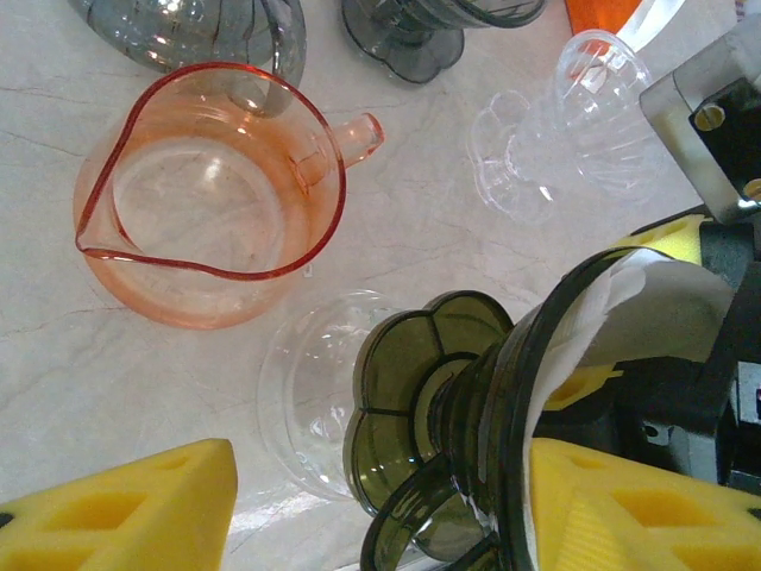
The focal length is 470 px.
(1) The gripper stays where it is. In which sideways direction in the picture should the coffee filter at column 630, row 315 be moved to line up with it?
Solution: left
(2) Tell me whether the dripper at column 417, row 405 needs to go down or up in the image to reach the pitcher at column 201, row 201.
Solution: up
(3) Moving the coffee filter at column 630, row 315 so it sits at the pitcher at column 201, row 201: farther from the camera, or closer to the camera?
Solution: farther
(4) In the camera image, which side of the gripper is the pitcher at column 201, row 201 on: left or right?
Solution: left
(5) Is the coffee filter at column 630, row 315 positioned on the right or on the left of the dripper at column 417, row 405, as seen in the image?
Solution: right
(6) From the coffee filter at column 630, row 315, is the pitcher at column 201, row 201 down or up in the frame?
Solution: up
